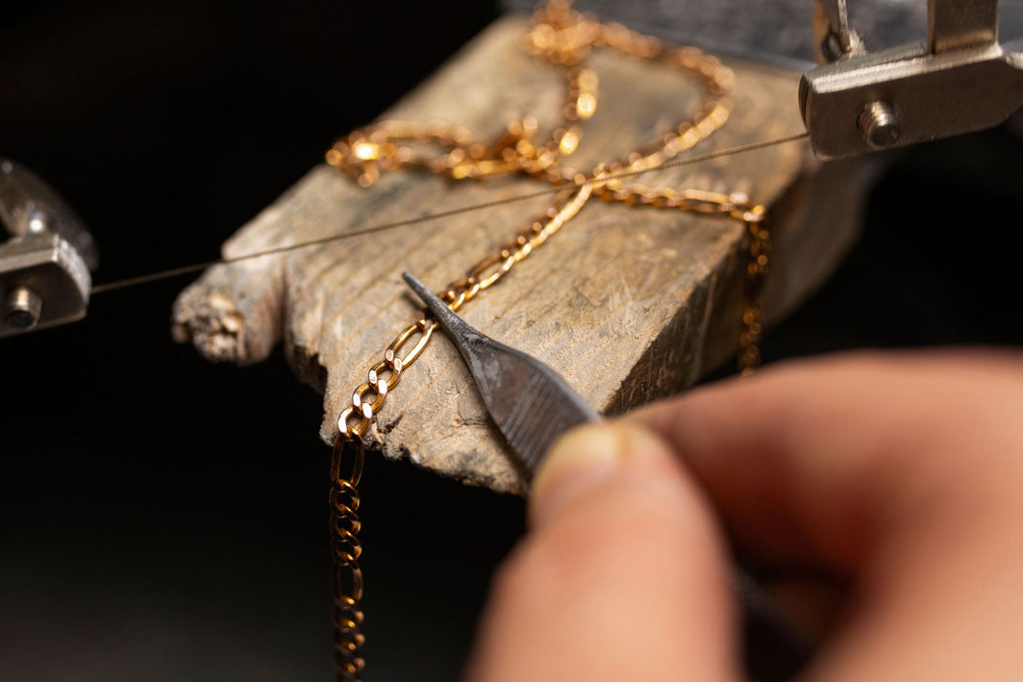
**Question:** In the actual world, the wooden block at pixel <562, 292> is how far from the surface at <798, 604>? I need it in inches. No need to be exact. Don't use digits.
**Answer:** Two inches.

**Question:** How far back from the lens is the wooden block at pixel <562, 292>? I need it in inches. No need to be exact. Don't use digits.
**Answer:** Eight inches.

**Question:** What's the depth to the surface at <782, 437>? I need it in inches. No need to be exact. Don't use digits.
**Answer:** Six inches.

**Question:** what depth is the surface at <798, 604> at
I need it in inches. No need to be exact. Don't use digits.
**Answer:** Six inches.

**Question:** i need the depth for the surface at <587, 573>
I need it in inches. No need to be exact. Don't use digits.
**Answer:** Five inches.

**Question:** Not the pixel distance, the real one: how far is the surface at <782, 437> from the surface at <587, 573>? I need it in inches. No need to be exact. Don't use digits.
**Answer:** One inch.

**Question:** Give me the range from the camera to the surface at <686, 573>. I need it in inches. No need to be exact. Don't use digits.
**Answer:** Five inches.

